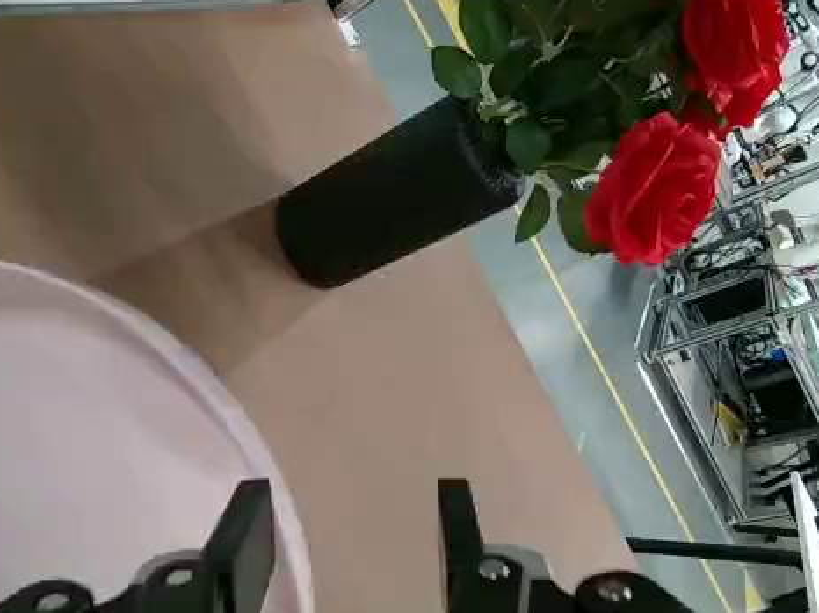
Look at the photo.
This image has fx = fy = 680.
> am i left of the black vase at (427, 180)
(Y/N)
Y.
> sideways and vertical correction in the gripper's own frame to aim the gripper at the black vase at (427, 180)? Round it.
Right by 3 cm, up by 8 cm.
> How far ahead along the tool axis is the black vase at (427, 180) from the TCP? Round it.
35 cm.
